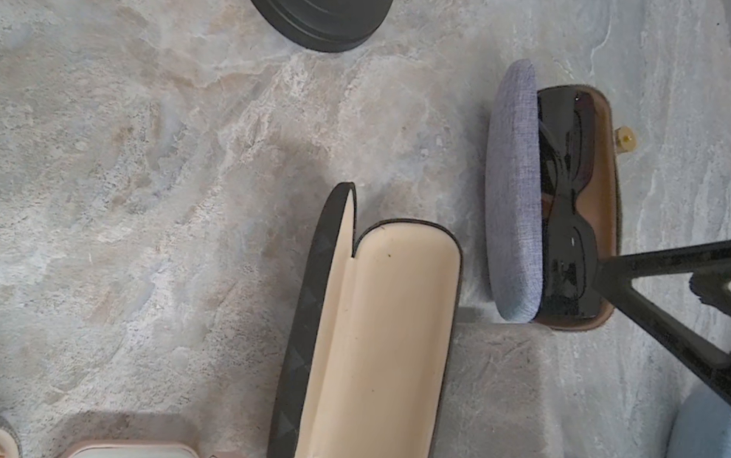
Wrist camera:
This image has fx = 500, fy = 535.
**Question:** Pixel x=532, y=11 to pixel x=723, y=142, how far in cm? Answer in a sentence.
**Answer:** As the crow flies, pixel x=532, y=11 to pixel x=723, y=142 is 26.5cm.

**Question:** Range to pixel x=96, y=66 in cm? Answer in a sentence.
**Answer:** From the viewpoint of this photo, pixel x=96, y=66 is 22.6cm away.

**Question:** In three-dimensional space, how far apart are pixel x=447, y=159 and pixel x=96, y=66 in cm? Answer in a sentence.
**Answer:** Going straight from pixel x=447, y=159 to pixel x=96, y=66 covers 23.0cm.

